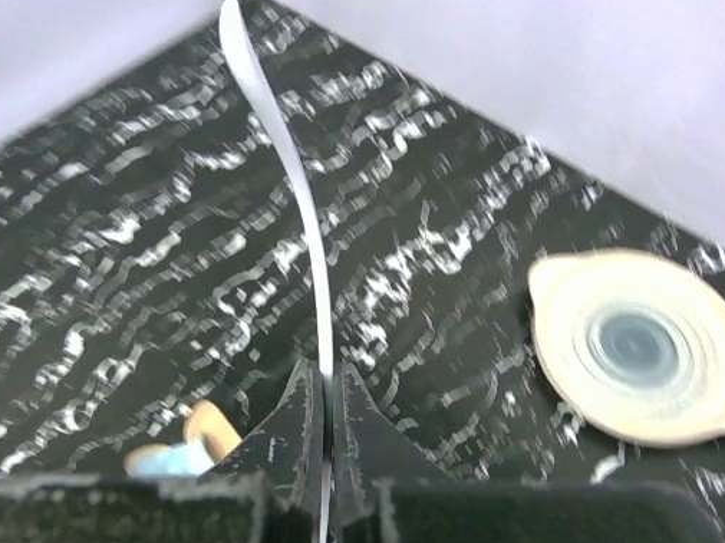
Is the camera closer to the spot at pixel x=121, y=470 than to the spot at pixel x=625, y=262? yes
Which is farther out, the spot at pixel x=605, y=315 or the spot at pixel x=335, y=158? the spot at pixel x=335, y=158
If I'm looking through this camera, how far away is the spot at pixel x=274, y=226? 59.9 centimeters
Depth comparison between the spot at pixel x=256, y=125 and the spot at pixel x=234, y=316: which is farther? the spot at pixel x=256, y=125
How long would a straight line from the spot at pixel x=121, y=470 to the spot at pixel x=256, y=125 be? 41.0 centimeters
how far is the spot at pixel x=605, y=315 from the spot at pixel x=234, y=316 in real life 35.0 centimeters
